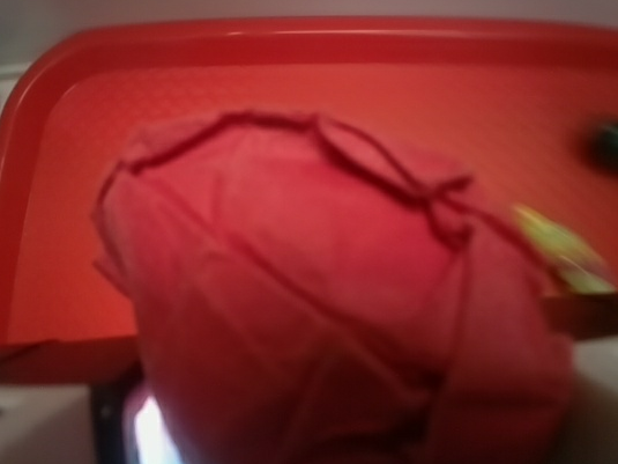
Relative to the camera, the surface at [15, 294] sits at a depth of 173 millimetres.
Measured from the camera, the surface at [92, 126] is 191 millimetres away.
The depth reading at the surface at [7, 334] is 169 millimetres.
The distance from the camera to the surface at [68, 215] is 178 millimetres.
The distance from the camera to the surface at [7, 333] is 169 millimetres.
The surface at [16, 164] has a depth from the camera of 181 millimetres.
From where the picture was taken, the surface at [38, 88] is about 187 millimetres away.
